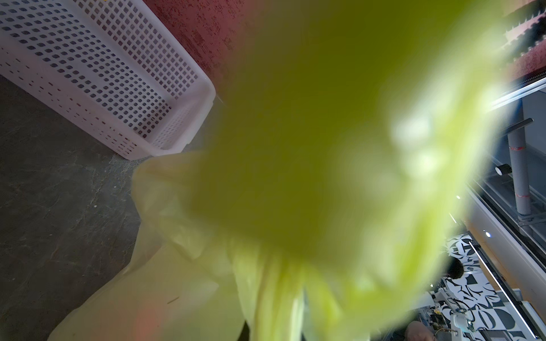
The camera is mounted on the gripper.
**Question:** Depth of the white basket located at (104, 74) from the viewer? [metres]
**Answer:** 0.361 metres

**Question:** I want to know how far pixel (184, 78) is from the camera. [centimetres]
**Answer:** 44.1 centimetres

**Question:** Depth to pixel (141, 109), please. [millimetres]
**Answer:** 396 millimetres

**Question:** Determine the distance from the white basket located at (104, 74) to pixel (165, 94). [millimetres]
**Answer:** 113 millimetres

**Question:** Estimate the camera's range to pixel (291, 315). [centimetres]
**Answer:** 6.6 centimetres

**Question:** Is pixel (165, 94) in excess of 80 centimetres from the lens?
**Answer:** no

